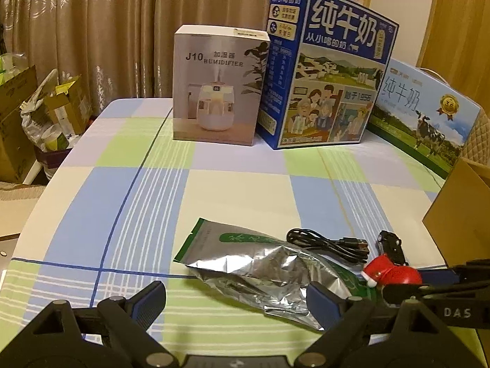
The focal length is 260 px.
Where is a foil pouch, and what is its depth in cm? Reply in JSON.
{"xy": [252, 267], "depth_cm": 21.6}
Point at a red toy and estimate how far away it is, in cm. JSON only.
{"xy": [382, 272], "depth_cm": 22.7}
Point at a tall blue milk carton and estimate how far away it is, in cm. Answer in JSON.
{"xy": [329, 54], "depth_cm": 31.7}
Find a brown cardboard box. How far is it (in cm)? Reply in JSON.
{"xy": [69, 108], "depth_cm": 70.2}
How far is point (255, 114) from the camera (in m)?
0.378
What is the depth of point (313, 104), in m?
0.379
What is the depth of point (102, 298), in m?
0.211
